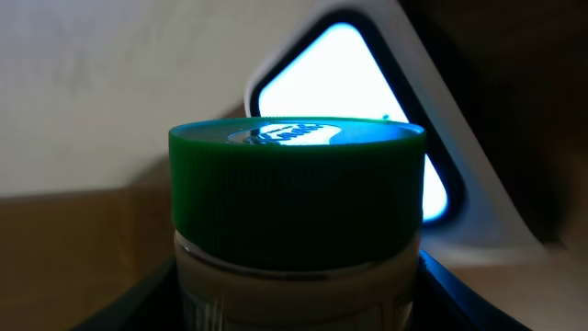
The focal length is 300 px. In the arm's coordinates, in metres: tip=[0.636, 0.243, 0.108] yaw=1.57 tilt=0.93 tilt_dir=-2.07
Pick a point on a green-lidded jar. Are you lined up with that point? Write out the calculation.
Green-lidded jar: pixel (297, 188)
Spot straight below the gripper: (440, 223)
Gap right in the image: about 0.027 m, after correcting for the viewing angle (in raw pixels, the point is left of the landing spot)
Gap up in the image: about 0.032 m
Image right, in the arm's axes = (cos(yaw), sin(yaw)) = (cos(1.57), sin(1.57)) = (0.001, 1.000)
Image up, in the arm's axes = (-sin(yaw), cos(yaw)) = (-1.000, 0.001)
Move = gap right * image right + gap up * image up = 0.027 * (0.001, 1.000) + 0.032 * (-1.000, 0.001) = (-0.032, 0.027) m
Target = tip + move = (0.636, 0.243) + (-0.032, 0.027) = (0.604, 0.270) m
Length of the move = sqrt((-0.032)^2 + 0.027^2) = 0.042 m
Lined up (within 0.02 m)? 0.042 >= 0.02, so no
